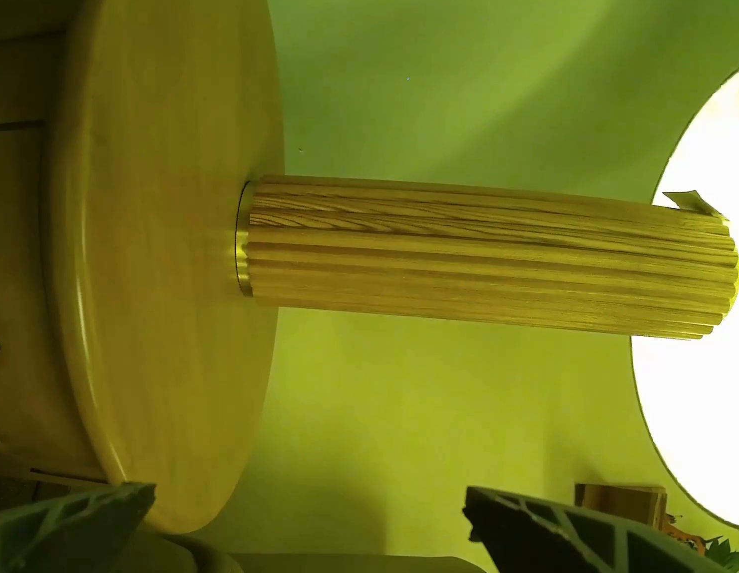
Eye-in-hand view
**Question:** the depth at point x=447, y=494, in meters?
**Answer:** Roughly 1.157 m from the viewpoint.

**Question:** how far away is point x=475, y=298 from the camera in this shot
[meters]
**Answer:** The camera is 0.414 m from point x=475, y=298.

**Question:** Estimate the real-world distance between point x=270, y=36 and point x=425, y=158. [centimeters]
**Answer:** Just about 49.4 cm.

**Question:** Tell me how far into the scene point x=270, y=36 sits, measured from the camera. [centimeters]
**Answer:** Around 48.9 cm.

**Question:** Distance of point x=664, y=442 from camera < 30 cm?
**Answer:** Nope

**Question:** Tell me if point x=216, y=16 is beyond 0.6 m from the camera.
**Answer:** Nope

